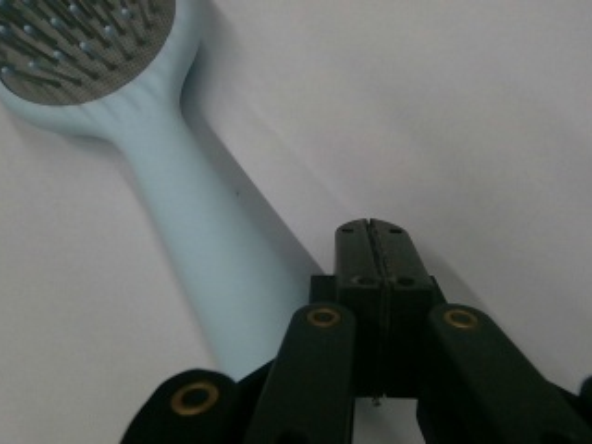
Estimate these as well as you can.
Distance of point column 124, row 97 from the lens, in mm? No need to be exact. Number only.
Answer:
121
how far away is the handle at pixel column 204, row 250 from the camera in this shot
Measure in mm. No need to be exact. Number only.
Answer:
99
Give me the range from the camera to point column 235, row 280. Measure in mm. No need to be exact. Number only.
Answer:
94
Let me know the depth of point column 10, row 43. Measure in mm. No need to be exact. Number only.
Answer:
132
